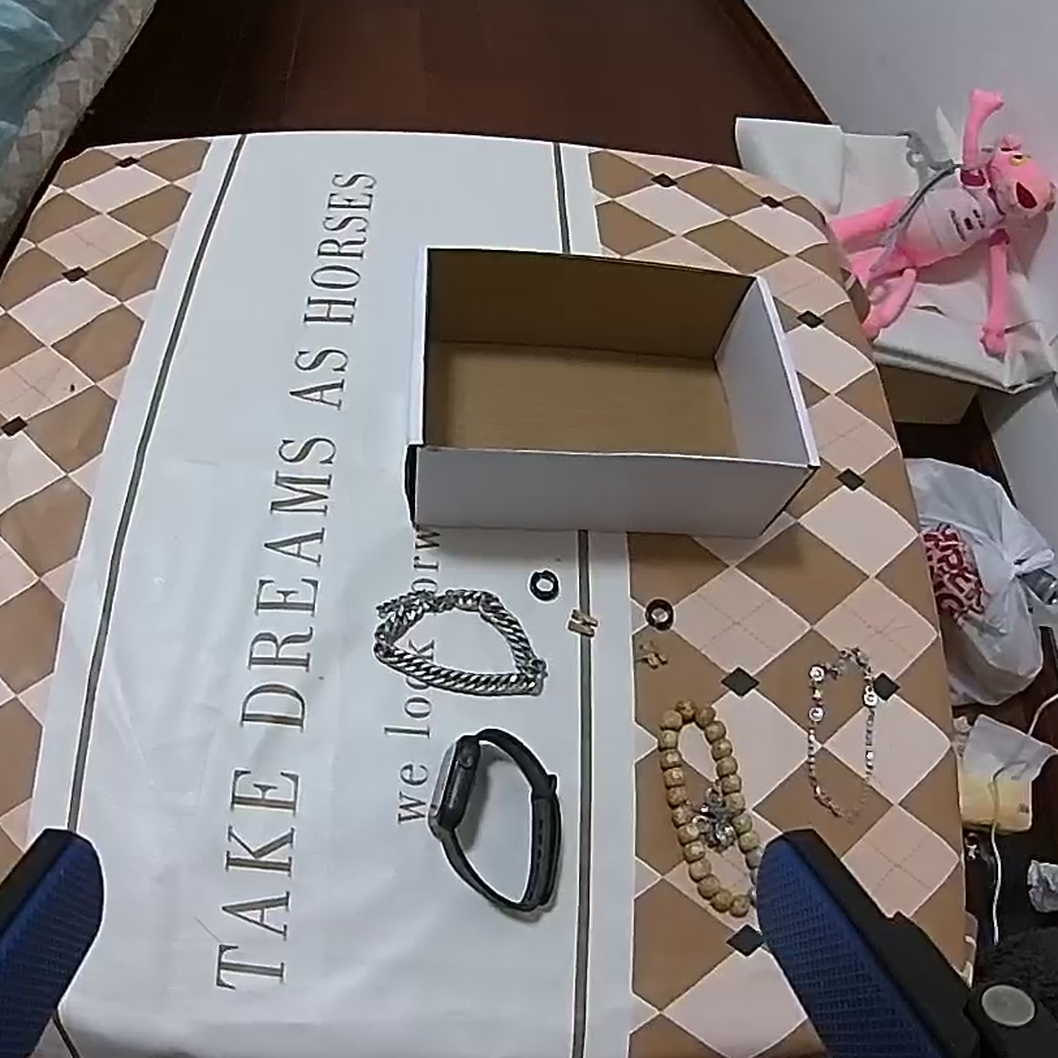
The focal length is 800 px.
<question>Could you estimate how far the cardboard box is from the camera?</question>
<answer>41.0 cm</answer>
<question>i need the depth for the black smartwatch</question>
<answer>32.2 cm</answer>
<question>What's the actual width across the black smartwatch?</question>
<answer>5.5 cm</answer>
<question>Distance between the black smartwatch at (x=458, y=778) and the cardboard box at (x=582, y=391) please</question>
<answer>21.7 cm</answer>
